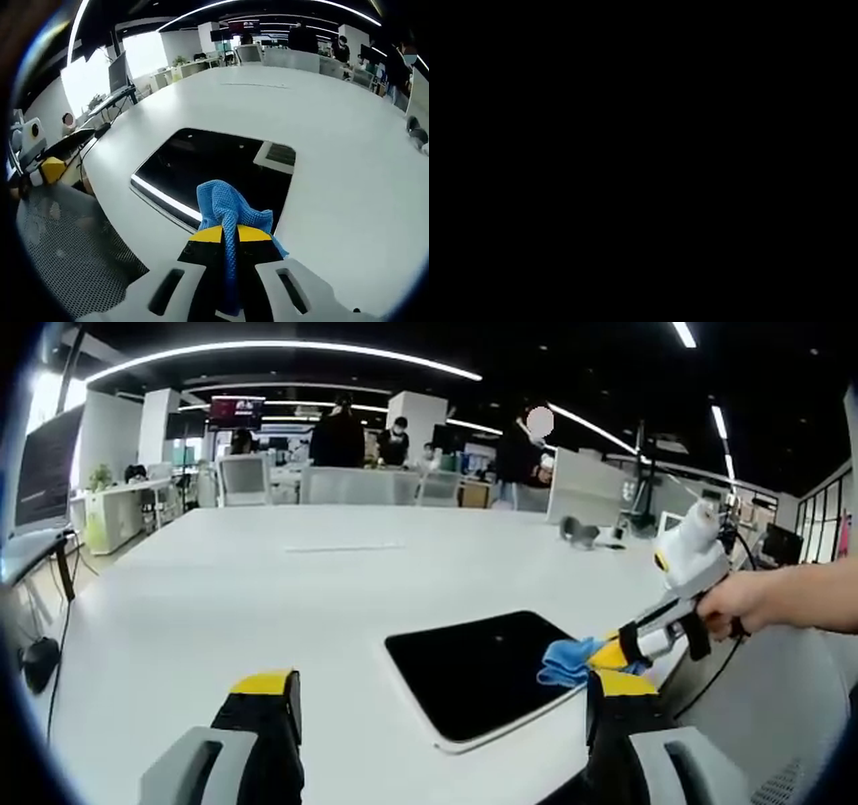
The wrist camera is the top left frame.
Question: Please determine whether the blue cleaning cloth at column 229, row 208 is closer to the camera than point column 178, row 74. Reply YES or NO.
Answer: YES

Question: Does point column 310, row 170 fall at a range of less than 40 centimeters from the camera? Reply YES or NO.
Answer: YES

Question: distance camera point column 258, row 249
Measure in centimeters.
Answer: The depth is 6.9 centimeters.

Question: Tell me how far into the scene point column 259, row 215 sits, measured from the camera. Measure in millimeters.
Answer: Close to 110 millimeters.

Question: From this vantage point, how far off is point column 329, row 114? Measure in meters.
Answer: 0.264 meters from the camera.

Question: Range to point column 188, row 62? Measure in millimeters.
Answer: It's 3741 millimeters away.

